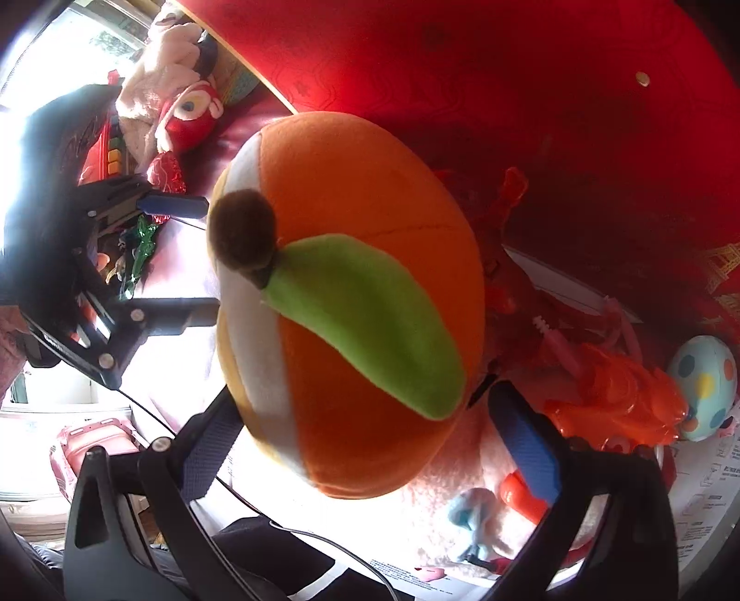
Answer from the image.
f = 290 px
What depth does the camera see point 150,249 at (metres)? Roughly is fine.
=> 0.40 m
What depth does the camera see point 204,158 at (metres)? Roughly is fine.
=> 0.34 m
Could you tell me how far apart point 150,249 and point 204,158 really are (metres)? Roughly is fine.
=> 0.20 m
